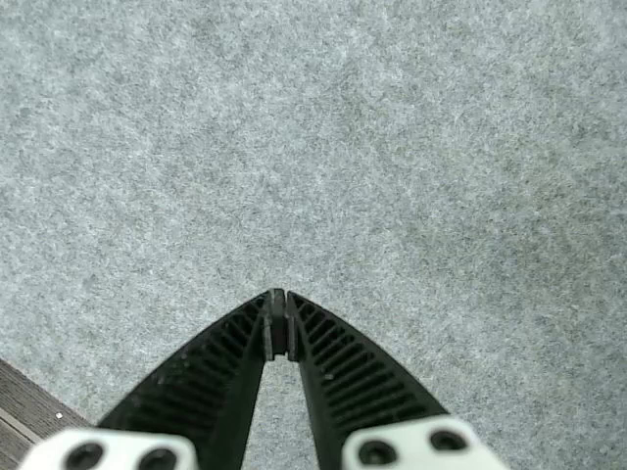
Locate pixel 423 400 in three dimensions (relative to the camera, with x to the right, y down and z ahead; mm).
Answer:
(23, 33, 86)

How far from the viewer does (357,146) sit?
9.42 inches

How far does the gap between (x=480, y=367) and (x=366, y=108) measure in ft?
0.525

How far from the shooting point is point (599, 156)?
231mm

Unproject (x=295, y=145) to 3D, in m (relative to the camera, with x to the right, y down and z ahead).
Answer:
(-0.004, -0.047, 0.242)

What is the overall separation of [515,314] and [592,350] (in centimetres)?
4.7

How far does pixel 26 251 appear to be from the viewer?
26.5cm

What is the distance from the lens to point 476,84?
0.229 metres

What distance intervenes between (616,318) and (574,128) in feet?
0.351

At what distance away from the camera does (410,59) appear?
22.9 cm

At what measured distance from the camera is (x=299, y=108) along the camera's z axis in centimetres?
23.8

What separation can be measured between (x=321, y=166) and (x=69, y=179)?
0.144 meters

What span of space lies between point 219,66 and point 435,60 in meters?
0.112

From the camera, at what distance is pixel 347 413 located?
85mm

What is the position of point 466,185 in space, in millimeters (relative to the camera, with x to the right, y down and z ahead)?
(88, -24, 239)

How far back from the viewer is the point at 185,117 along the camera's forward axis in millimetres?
243

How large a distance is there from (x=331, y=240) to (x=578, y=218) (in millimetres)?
131

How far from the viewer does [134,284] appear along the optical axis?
0.263 metres
